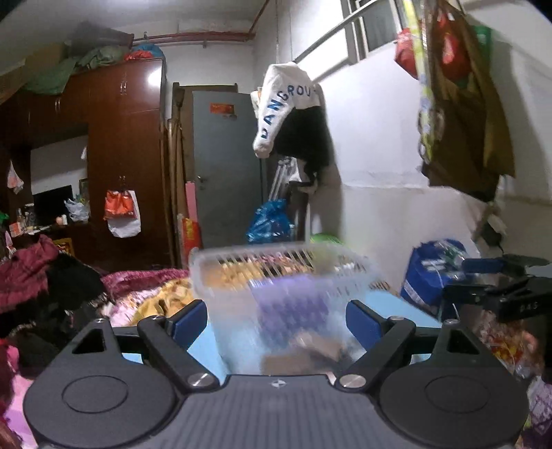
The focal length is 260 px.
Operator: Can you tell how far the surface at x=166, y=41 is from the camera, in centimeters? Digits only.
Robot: 209.6
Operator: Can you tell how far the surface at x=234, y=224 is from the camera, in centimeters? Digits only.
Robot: 279.6
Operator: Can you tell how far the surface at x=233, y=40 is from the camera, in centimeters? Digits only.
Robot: 237.8
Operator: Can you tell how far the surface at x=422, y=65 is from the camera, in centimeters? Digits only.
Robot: 46.1
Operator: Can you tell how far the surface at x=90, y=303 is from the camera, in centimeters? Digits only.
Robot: 96.8
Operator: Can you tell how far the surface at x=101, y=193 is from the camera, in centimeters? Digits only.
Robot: 196.7
